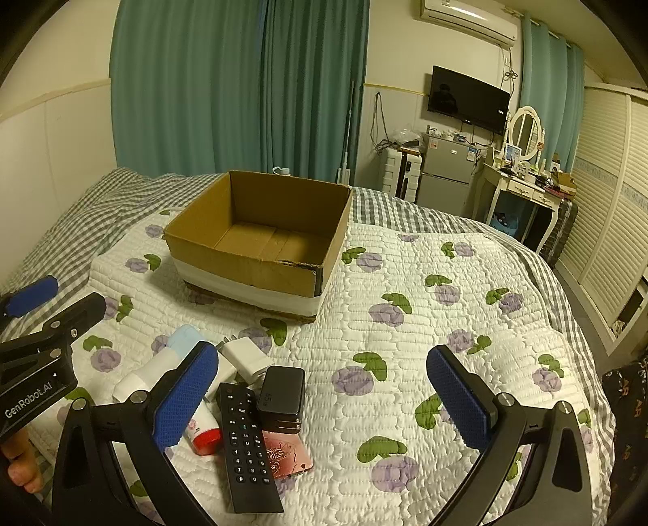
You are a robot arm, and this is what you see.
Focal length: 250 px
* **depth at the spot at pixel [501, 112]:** 139.2 centimetres
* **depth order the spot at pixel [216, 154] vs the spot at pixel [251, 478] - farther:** the spot at pixel [216, 154]
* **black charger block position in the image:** [282, 399]
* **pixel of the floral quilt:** [405, 364]
